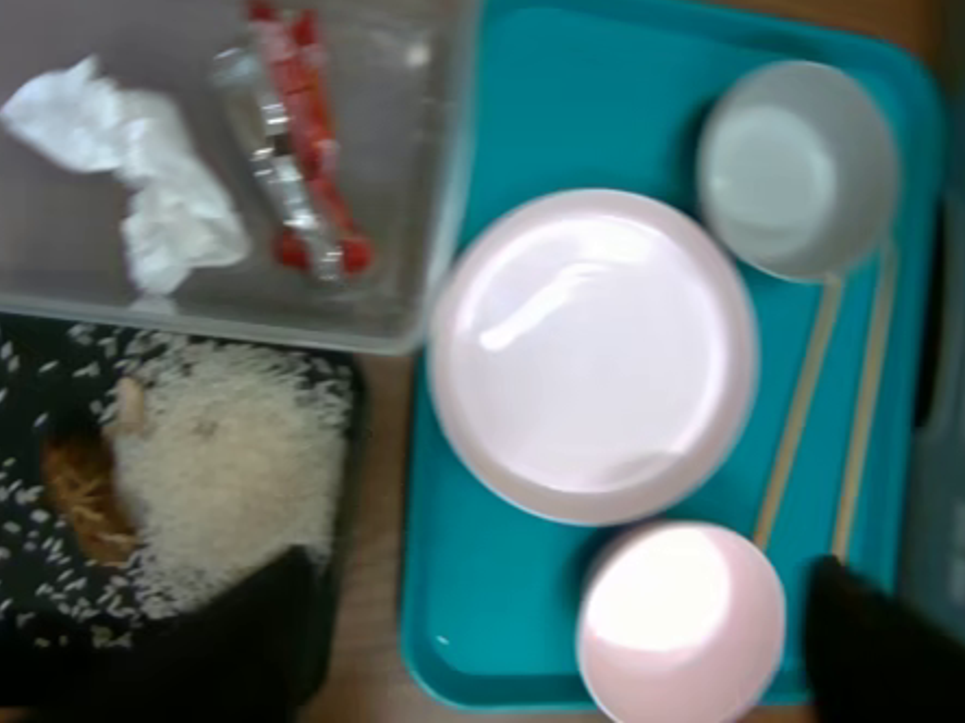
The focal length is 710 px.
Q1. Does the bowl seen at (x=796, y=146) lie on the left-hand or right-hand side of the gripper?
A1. right

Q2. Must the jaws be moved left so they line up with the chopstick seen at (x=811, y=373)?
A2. no

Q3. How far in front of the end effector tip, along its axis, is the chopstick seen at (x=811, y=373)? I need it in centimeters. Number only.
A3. 31.6

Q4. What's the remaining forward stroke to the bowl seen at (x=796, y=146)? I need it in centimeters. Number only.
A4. 36.4

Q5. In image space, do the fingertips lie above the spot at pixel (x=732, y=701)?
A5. yes

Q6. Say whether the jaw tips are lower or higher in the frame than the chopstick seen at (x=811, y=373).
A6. lower

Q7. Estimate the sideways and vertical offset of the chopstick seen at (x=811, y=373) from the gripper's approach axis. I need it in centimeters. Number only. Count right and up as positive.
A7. 15.5, -14.5

